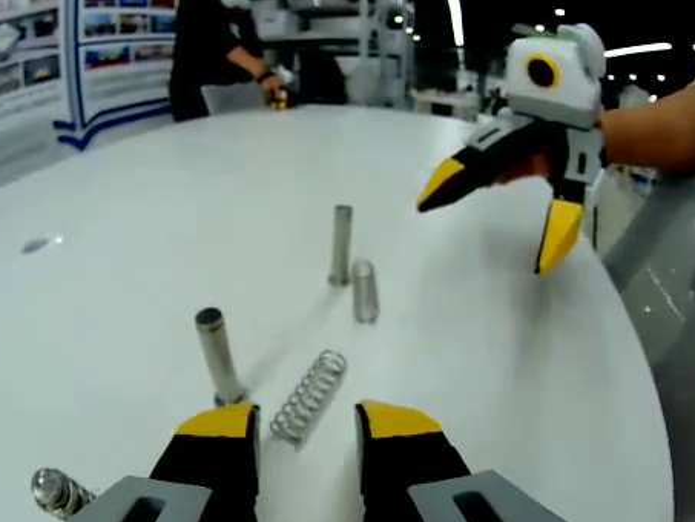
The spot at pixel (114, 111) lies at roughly 1.60m from the camera.
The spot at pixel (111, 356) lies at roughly 0.15m from the camera.
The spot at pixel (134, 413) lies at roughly 0.13m from the camera.
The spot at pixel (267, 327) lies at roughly 0.19m from the camera.
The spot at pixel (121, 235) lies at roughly 0.28m from the camera.
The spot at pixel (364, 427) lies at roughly 0.09m from the camera.
